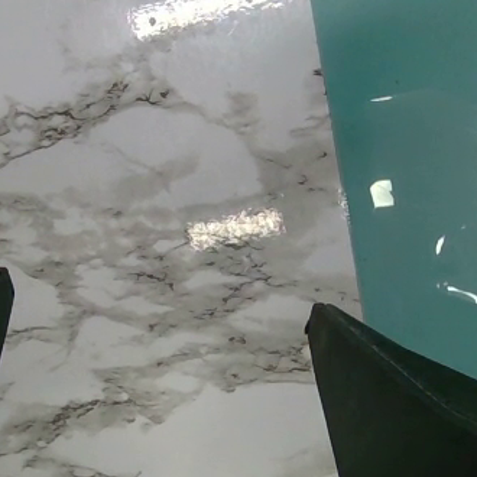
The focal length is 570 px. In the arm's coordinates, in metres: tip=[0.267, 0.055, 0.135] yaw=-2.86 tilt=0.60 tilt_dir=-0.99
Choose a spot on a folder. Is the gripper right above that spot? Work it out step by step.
Folder: at (473, 106)
Where the gripper would land: (213, 203)
Error right in the image: about 0.106 m
Error up in the image: about 0.046 m
Image right, in the arm's axes = (cos(yaw), sin(yaw)) = (cos(-2.86), sin(-2.86)) = (-0.961, -0.278)
Image up, in the arm's axes = (-sin(yaw), cos(yaw)) = (0.278, -0.961)
Move = error right * image right + error up * image up = 0.106 * (-0.961, -0.278) + 0.046 * (0.278, -0.961) = (-0.089, -0.074) m
Goal = tip + move = (0.267, 0.055) + (-0.089, -0.074) = (0.178, -0.019) m
Distance to move = sqrt((-0.089)^2 + (-0.074)^2) = 0.116 m
Lined up (within 0.02 m)? 0.116 >= 0.02, so no
